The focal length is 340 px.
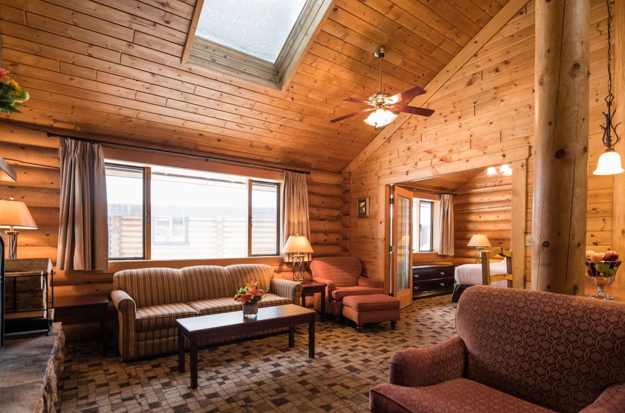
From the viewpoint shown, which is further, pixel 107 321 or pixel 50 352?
pixel 107 321

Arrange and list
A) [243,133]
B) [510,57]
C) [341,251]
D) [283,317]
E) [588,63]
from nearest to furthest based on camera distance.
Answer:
[588,63] < [283,317] < [510,57] < [243,133] < [341,251]

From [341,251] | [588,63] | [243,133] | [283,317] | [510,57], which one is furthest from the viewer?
[341,251]

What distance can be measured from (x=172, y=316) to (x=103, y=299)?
0.75 metres

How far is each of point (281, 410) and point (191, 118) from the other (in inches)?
134

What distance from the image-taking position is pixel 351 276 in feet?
18.2

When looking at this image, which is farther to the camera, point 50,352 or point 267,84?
point 267,84

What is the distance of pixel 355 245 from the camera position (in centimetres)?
604

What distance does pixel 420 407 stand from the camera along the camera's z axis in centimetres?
156

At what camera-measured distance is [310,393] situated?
273cm

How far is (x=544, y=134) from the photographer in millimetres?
1964

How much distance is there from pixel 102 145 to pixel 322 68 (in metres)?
2.79

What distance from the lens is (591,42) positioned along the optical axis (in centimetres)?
339

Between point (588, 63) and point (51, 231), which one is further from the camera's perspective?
point (51, 231)

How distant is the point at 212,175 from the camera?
16.7 feet

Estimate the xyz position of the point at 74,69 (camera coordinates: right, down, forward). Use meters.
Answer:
(-2.33, -1.34, 3.32)

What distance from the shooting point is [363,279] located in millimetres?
5402

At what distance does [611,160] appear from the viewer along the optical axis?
8.38 ft

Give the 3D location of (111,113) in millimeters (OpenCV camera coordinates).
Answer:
(-2289, -1062, 3863)

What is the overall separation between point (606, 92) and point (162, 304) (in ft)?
17.0

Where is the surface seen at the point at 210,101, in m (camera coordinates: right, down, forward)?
(-1.23, -1.27, 4.10)

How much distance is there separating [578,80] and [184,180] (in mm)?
4502

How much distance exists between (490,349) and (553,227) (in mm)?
770
